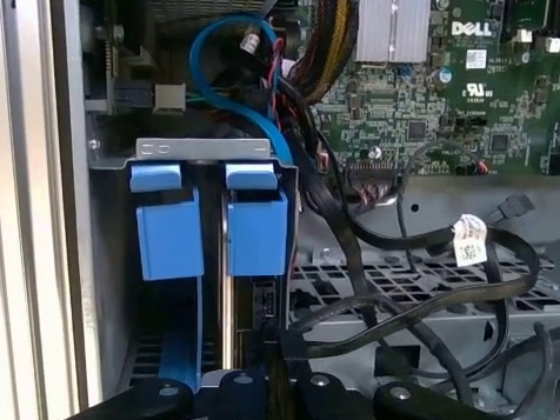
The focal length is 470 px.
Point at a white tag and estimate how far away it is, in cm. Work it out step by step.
Location: (471, 230)
Endpoints: (470, 214), (470, 265)
Span in pixels = 265 − 214 = 51 px
True span ≈ 2.2 cm
Distance = focal length × true span / span in pixels = 470 × 2.2 / 51 = 20.3 cm
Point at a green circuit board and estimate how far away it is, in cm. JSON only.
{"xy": [526, 106], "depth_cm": 29.8}
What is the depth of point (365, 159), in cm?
29.7
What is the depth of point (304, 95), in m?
0.22
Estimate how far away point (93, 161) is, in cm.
14.7
